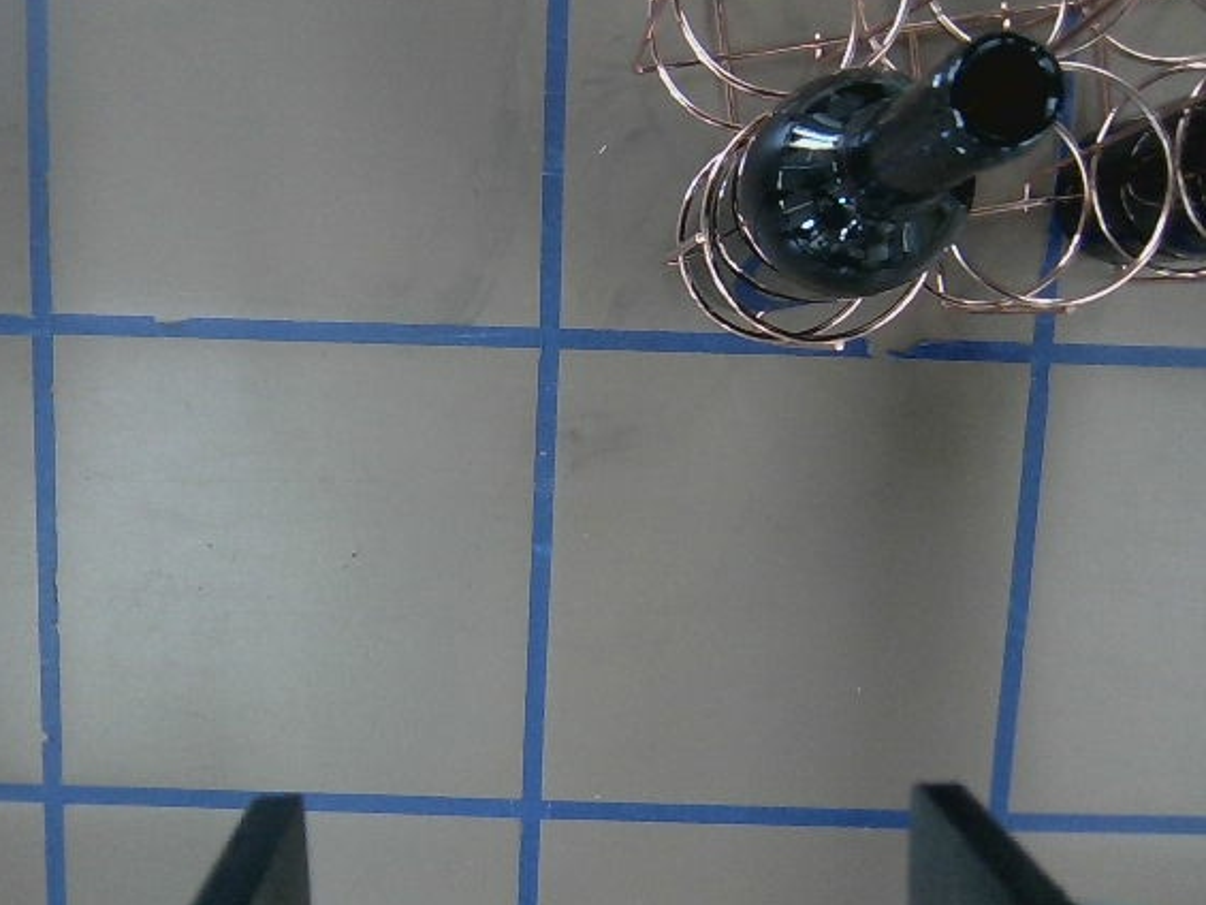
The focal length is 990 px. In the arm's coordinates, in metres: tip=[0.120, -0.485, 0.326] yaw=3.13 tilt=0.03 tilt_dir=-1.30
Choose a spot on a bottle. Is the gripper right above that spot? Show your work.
Bottle: pixel (857, 171)
Spot straight below the gripper: (560, 524)
Gap right in the picture ≈ 0.084 m
Gap up in the picture ≈ 0.129 m
Picture right, in the arm's axes = (cos(yaw), sin(yaw)) = (cos(3.13), sin(3.13)) = (-1.000, 0.012)
Picture up, in the arm's axes = (-sin(yaw), cos(yaw)) = (-0.012, -1.000)
Move = gap right · picture right + gap up · picture up = 0.084 · (-1.000, 0.012) + 0.129 · (-0.012, -1.000) = (-0.086, -0.128) m
Target = tip + move = (0.120, -0.485) + (-0.086, -0.128) = (0.034, -0.613) m
Distance to move = √((-0.086)² + (-0.128)²) = 0.154 m
Lined up (within 0.02 m)? 0.154 ≥ 0.02, so no
